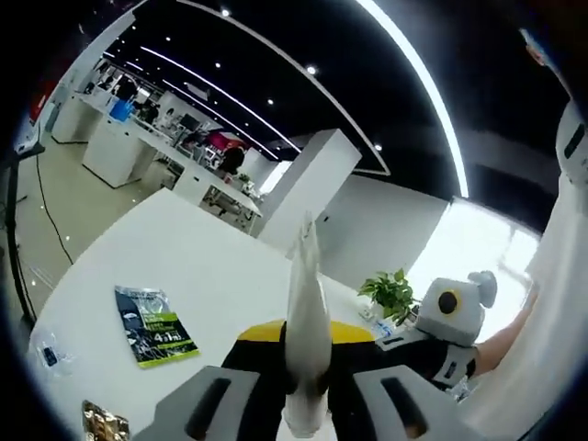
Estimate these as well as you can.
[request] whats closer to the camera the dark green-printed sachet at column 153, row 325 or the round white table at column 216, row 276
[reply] dark green-printed sachet
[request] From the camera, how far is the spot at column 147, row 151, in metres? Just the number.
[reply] 1.920
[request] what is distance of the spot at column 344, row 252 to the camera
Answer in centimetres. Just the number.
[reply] 330.4
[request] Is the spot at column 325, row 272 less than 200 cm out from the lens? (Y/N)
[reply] N
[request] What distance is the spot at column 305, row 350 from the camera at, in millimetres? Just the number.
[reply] 69
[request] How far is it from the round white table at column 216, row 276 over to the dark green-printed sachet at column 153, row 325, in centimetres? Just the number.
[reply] 29.7
